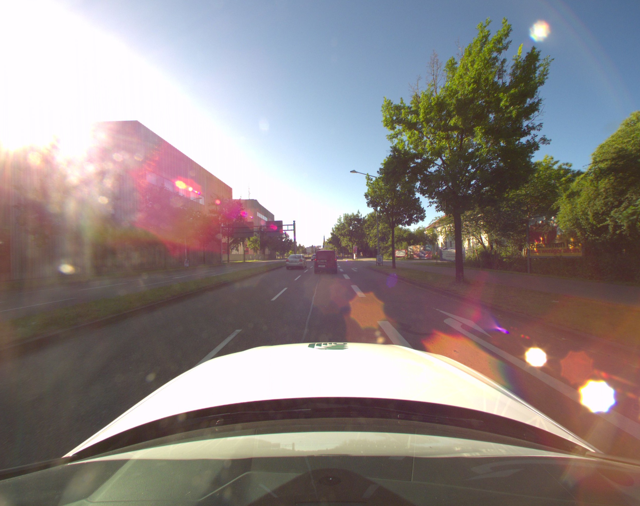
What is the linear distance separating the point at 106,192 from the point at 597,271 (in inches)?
1335

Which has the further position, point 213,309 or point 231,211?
point 231,211

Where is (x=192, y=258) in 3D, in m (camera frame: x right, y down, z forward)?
(-27.03, 1.41, 48.97)

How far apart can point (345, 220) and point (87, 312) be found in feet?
149

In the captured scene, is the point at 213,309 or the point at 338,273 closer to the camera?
the point at 213,309

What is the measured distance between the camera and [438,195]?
11.3 m

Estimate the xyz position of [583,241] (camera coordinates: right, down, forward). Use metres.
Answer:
(13.61, -0.55, 12.61)

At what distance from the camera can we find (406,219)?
19.0m

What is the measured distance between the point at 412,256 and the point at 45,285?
151 feet

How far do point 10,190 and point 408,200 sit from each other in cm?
3371

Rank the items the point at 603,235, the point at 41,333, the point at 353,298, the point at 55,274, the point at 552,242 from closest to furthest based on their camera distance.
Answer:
the point at 41,333 → the point at 353,298 → the point at 603,235 → the point at 552,242 → the point at 55,274

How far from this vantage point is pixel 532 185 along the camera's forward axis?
16413mm

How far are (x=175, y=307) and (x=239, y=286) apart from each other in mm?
4498

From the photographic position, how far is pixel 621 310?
17.3ft

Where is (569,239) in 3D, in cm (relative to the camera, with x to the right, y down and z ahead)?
(1379, -68, 1349)

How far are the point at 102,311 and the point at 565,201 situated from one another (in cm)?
1920

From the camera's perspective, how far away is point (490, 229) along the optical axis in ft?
62.1

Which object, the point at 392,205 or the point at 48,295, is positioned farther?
the point at 392,205

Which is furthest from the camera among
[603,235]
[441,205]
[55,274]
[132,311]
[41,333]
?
[55,274]

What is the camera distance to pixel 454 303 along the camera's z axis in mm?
7220

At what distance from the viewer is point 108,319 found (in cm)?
533

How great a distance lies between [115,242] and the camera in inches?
1222

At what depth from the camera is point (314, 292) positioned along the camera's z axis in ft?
30.9
